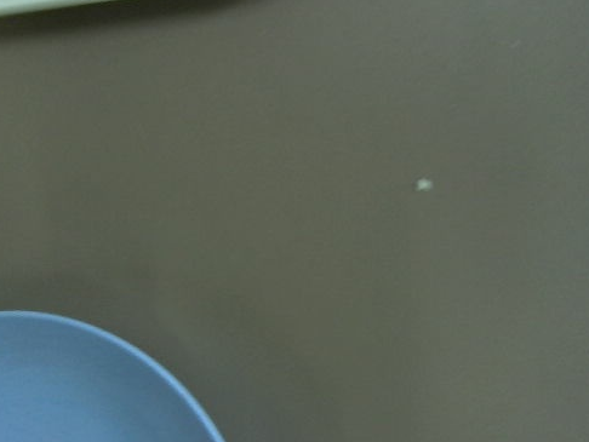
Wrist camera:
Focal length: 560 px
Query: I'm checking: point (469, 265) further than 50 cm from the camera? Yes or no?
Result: no
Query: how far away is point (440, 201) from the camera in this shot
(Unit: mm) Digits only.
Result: 250
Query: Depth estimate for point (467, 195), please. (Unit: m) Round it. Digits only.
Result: 0.25
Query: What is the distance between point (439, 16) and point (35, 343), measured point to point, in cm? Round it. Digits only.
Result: 24
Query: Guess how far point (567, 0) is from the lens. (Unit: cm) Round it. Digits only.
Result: 25
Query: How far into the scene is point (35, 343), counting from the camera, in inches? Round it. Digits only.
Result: 10
